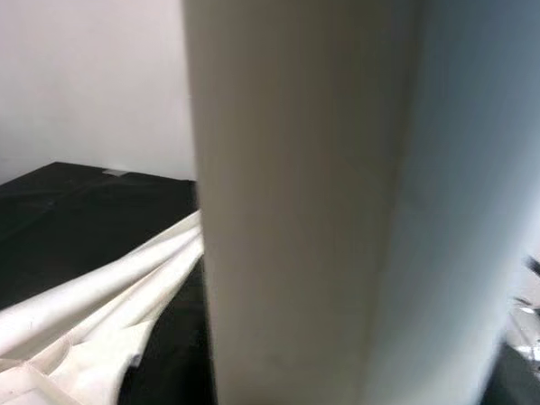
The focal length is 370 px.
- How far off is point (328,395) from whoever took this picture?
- 6.1 centimetres.
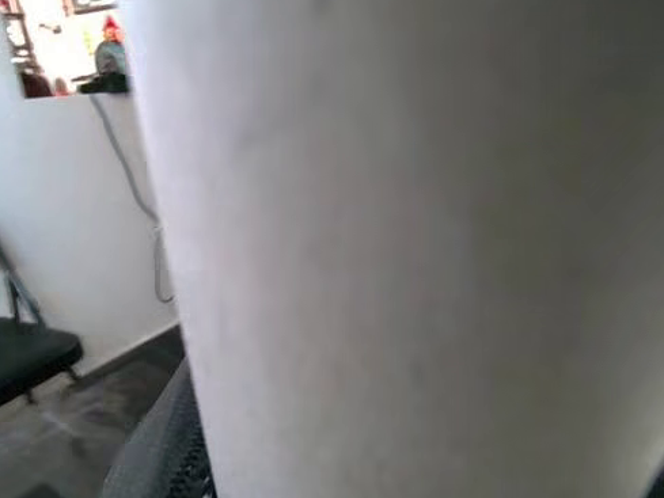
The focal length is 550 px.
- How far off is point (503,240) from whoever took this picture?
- 4.4 centimetres.
